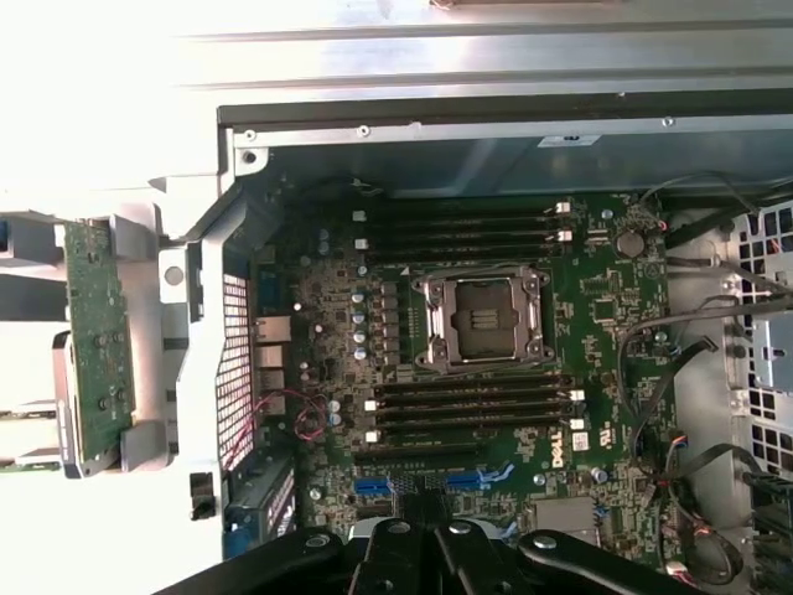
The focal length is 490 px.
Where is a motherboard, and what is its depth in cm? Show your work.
Pixel: (584, 298)
Opposite edges: (258, 370), (615, 379)
Span in the image = √((615 - 258)² + (379 - 370)²) = 357 px
Real span ≈ 26.0 cm
Depth = focal length × real span / span in the image = 490 × 26.0 / 357 = 35.7 cm
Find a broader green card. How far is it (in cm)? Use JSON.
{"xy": [97, 336], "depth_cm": 31.2}
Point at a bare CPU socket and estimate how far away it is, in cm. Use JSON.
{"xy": [485, 317], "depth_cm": 36.0}
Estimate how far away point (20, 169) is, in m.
0.38
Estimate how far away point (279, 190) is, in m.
0.30
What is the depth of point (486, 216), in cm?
36.3
